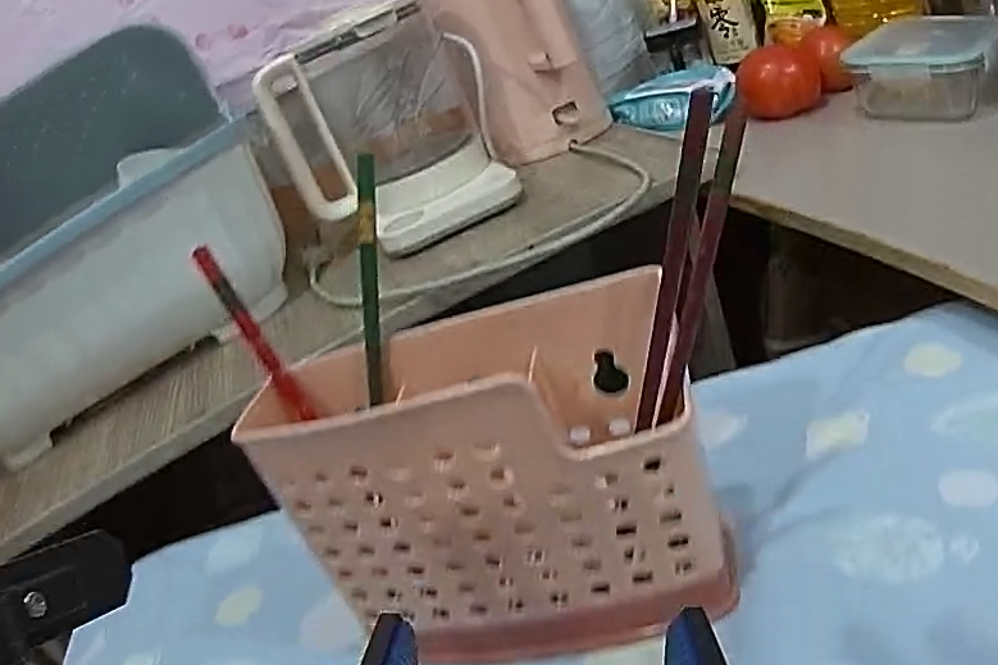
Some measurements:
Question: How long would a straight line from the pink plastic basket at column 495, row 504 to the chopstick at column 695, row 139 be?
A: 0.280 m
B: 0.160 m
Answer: B: 0.160 m

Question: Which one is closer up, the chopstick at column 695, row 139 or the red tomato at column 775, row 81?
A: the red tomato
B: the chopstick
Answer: B: the chopstick

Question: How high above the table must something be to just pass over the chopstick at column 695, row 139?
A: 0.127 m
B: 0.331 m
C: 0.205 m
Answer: C: 0.205 m

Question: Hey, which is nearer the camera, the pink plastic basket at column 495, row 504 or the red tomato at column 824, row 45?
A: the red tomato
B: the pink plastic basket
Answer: B: the pink plastic basket

